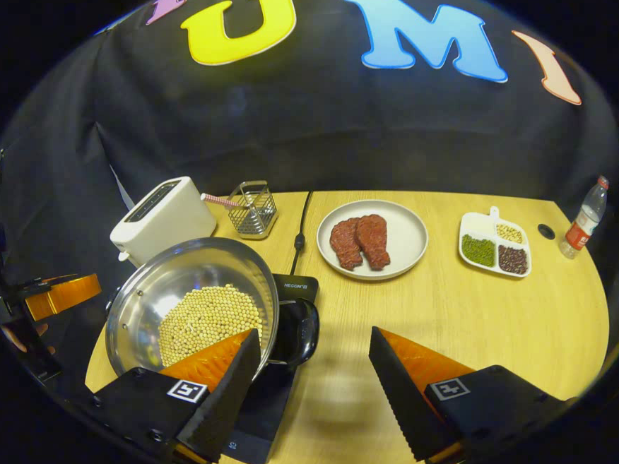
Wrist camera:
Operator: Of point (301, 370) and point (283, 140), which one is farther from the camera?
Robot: point (283, 140)
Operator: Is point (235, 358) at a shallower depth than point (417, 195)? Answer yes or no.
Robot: yes
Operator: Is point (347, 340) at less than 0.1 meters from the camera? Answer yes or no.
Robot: no
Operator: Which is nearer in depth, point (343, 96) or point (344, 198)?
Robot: point (343, 96)
